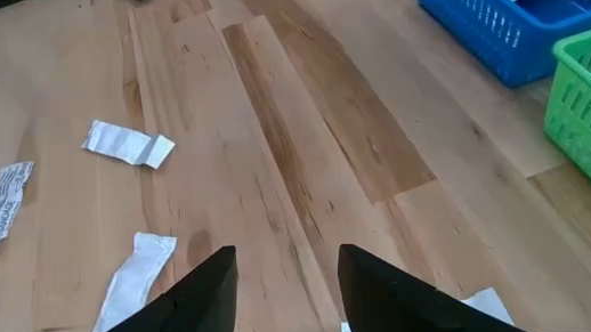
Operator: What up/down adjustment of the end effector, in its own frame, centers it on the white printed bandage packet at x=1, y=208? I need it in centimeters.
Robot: Down: 5.4 centimeters.
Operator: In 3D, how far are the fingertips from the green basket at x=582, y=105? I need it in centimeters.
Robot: 18.5 centimeters.
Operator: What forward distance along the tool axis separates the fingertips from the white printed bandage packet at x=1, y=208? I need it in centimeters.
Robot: 16.6 centimeters.
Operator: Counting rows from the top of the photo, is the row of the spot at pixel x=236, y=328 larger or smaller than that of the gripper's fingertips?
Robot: Larger.
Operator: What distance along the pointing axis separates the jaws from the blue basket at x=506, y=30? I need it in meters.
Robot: 0.150 meters.
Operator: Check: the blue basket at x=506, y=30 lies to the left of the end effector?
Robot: No.
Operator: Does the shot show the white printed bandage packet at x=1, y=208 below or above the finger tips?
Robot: Above.
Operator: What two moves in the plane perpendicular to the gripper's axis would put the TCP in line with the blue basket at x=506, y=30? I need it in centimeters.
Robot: Right: 14.0 centimeters, then up: 7.1 centimeters.
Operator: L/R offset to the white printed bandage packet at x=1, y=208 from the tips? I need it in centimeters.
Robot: Left: 21.0 centimeters.
